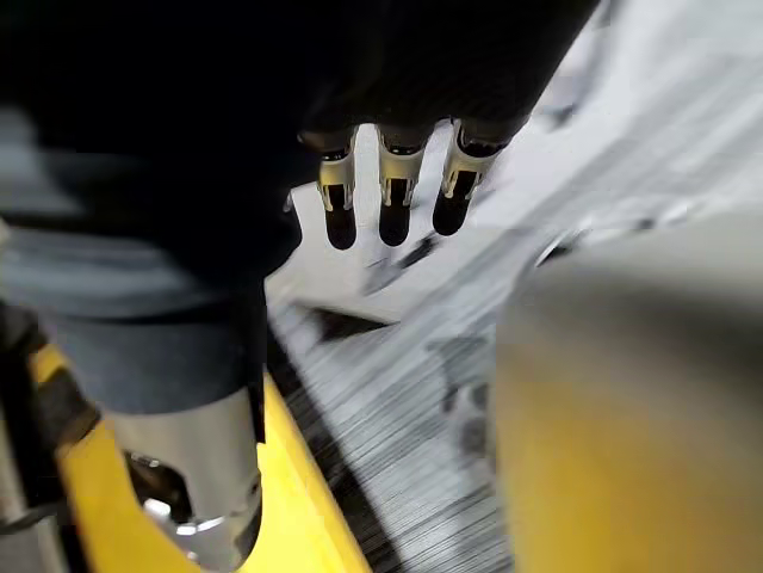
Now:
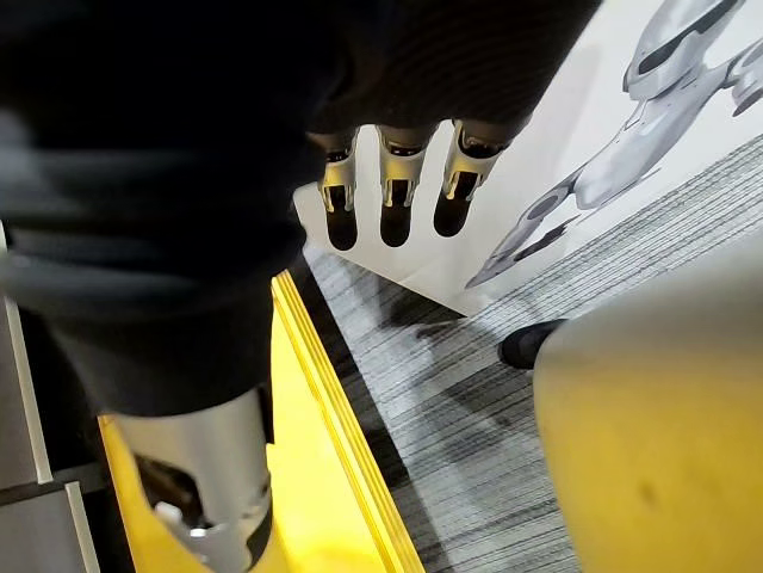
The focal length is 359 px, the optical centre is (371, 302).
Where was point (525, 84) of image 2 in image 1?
on the gripper
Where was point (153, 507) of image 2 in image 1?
on the gripper
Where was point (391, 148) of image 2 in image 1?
on the gripper
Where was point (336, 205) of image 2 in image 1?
on the gripper
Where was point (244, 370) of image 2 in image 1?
on the gripper
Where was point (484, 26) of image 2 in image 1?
on the gripper
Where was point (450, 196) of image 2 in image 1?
on the gripper
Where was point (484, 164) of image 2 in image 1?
on the gripper
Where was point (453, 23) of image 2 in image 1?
on the gripper
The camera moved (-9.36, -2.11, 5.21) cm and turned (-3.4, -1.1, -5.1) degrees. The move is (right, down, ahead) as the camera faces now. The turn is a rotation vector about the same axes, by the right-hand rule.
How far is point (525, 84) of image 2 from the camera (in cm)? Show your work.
Same point in image 1: it moves with the camera, so can't triangulate
Depth by eye ≈ 6.5 cm
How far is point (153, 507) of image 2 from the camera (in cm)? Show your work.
Same point in image 1: it moves with the camera, so can't triangulate
Depth by eye ≈ 7.4 cm
